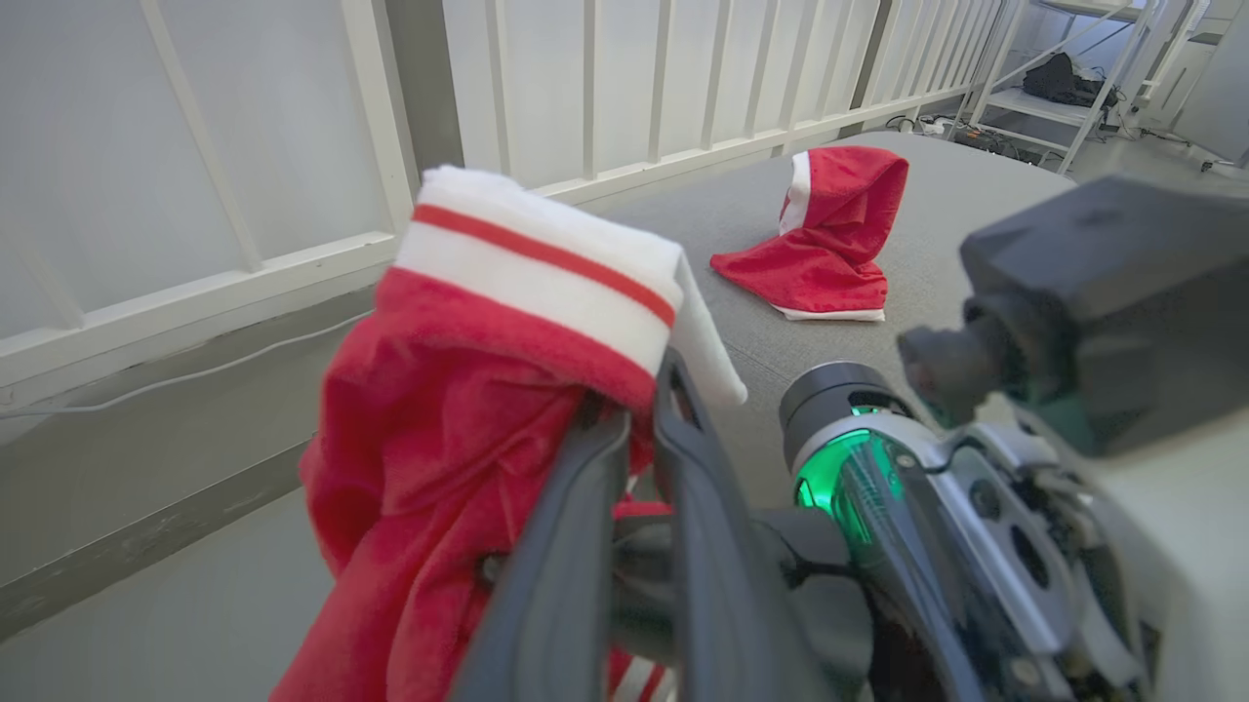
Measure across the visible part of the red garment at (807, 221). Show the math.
Physical size ≈ 16.5 cm
Endpoints: (791, 318), (820, 148)
Apparent size = √((820 − 791)² + (318 − 148)²) = 172 px
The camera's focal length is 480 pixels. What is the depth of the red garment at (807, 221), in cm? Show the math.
Depth = focal length × physical size / apparent size = 480 × 16.5 / 172 = 46.0 cm
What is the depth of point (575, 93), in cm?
109.0
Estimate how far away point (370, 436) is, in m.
0.093
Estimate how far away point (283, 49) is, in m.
0.725
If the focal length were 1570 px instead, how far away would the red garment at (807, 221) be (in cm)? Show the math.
Depth = focal length × physical size / apparent size = 1570 × 16.5 / 172 = 150.6 cm
